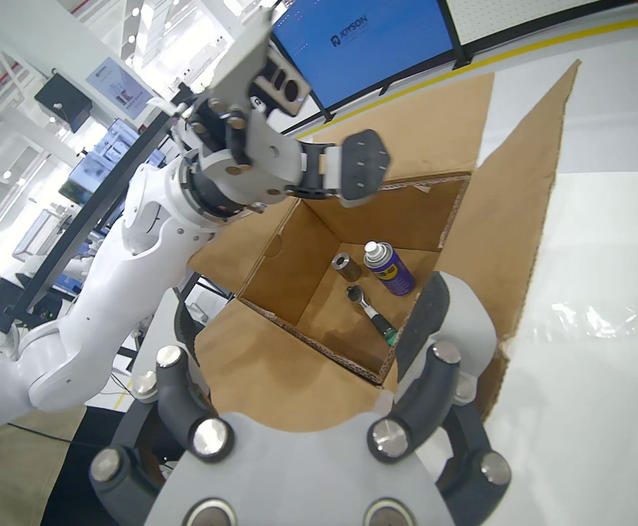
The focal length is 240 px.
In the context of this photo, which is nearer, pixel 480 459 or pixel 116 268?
pixel 480 459

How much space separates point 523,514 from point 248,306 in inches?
15.42

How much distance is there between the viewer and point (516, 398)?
251mm

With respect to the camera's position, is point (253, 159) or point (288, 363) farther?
point (288, 363)

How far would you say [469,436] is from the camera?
72 millimetres

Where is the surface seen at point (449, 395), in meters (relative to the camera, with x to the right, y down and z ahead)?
(0.039, 0.035, 0.065)

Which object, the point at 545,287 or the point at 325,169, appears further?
the point at 545,287

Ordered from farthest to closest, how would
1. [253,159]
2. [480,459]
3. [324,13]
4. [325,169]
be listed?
[324,13] > [325,169] > [253,159] > [480,459]

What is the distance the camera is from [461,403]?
0.252ft

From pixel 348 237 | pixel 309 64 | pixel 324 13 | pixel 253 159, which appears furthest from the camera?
pixel 309 64

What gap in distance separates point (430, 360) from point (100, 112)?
466.6cm

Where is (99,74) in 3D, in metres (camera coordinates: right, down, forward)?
(-2.648, -2.464, 2.756)

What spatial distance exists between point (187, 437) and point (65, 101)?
15.264ft

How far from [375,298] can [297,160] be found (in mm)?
296

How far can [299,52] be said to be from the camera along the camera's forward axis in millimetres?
2256

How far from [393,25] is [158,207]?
2.538 meters

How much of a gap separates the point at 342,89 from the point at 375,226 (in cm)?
273.0

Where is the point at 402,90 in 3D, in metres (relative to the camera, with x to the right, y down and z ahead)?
(0.869, -1.648, 2.113)

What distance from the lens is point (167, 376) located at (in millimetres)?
74

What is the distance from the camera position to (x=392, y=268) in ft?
1.110

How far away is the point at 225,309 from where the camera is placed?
0.413 m

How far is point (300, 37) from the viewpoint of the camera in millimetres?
2119

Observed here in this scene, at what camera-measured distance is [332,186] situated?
199 millimetres
